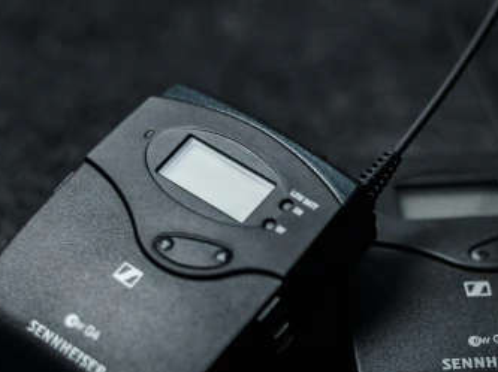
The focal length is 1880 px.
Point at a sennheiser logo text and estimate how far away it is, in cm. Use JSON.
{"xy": [489, 362], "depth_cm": 43.7}
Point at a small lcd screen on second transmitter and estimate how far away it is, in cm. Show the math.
Pixel: (216, 180)
Endpoints: (171, 156), (260, 202)
Apparent size = sqrt((260 - 171)**2 + (202 - 156)**2) = 100 px
True size ~ 2.4 cm
Depth = focal length * true size / apparent size = 1880 * 2.4 / 100 = 45.1 cm
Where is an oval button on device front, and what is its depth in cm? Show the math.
Pixel: (192, 251)
Endpoints: (153, 242), (231, 259)
Apparent size = sqrt((231 - 153)**2 + (259 - 242)**2) = 80 px
True size ~ 1.8 cm
Depth = focal length * true size / apparent size = 1880 * 1.8 / 80 = 42.3 cm
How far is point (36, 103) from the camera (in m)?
0.55
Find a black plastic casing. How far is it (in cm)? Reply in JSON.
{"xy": [172, 292], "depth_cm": 42.1}
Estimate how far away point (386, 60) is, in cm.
57.3
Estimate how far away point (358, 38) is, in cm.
58.1
